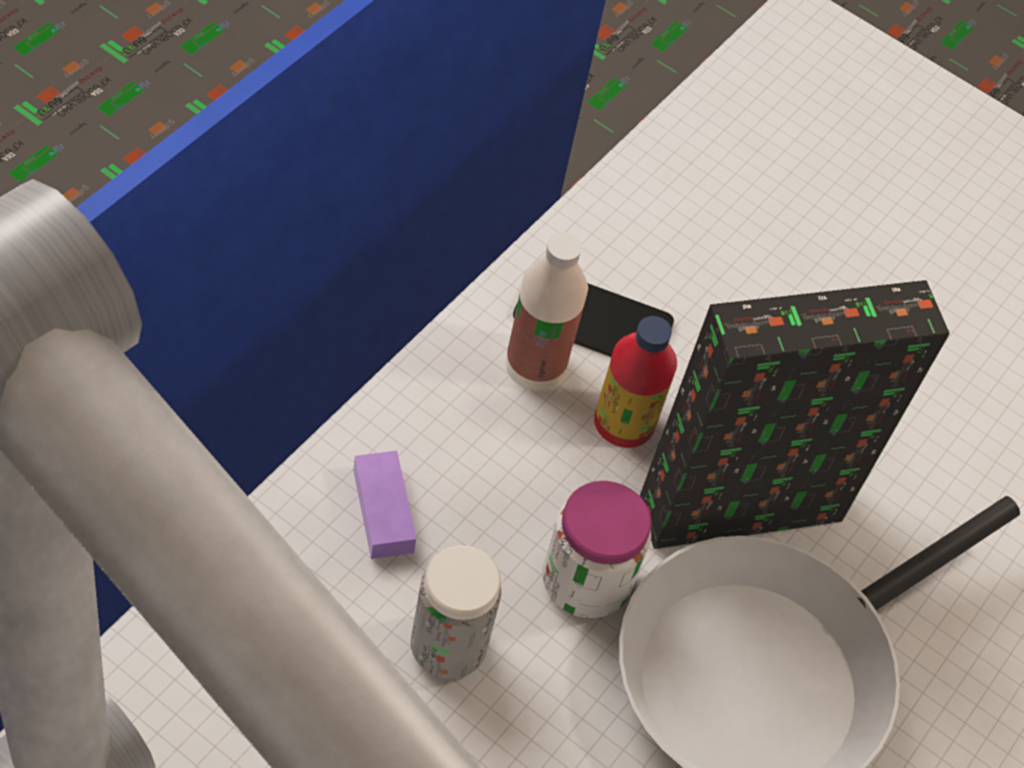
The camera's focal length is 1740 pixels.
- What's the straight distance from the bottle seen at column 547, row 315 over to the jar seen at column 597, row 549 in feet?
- 0.8 ft
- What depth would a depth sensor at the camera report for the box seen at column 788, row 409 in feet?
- 4.6 ft
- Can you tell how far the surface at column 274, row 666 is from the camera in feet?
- 2.3 ft
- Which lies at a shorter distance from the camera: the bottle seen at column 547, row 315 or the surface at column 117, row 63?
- the bottle seen at column 547, row 315
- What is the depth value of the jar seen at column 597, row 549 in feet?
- 4.7 ft
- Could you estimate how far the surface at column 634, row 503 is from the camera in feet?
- 4.8 ft
